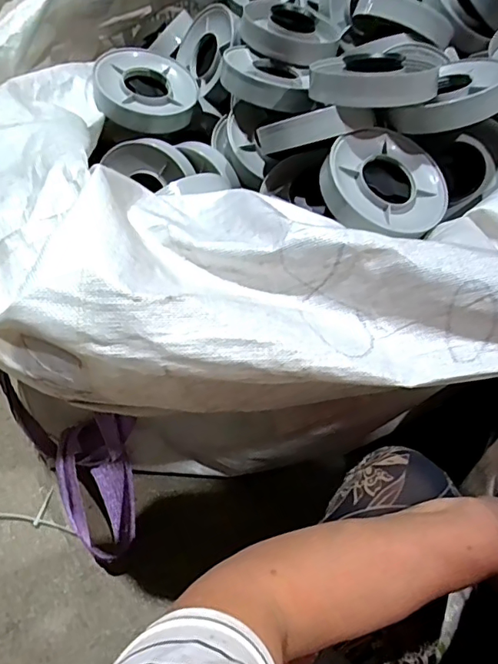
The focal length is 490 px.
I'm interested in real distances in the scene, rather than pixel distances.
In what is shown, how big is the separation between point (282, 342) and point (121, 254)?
0.484 feet

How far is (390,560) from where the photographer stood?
338 millimetres

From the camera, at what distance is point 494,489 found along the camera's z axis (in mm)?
603

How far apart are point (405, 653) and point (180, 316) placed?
32.6 cm

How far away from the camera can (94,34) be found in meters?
0.99

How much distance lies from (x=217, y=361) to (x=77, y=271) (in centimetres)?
12.9

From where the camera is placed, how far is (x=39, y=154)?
52.6 centimetres

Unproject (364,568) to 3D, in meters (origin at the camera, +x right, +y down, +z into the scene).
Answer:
(0.078, 0.160, 0.331)

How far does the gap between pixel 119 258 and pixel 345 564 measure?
281mm

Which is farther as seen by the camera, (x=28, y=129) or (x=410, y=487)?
(x=28, y=129)

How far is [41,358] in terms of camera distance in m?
0.42

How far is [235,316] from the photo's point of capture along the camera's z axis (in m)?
0.40

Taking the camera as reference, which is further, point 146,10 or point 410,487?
point 146,10

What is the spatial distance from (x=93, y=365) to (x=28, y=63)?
2.171ft

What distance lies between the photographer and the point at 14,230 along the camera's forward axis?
0.46m

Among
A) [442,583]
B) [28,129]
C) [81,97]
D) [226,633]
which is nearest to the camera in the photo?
[226,633]

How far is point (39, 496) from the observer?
0.87m

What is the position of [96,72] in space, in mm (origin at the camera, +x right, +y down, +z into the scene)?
(-229, -390, 747)

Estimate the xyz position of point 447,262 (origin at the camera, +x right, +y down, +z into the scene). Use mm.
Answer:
(165, -58, 406)

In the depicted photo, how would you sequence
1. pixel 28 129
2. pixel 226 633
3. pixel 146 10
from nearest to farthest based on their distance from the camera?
1. pixel 226 633
2. pixel 28 129
3. pixel 146 10

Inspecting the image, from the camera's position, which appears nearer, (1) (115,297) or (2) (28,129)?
(1) (115,297)

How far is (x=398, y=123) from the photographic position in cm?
65.2

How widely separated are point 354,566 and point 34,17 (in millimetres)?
864
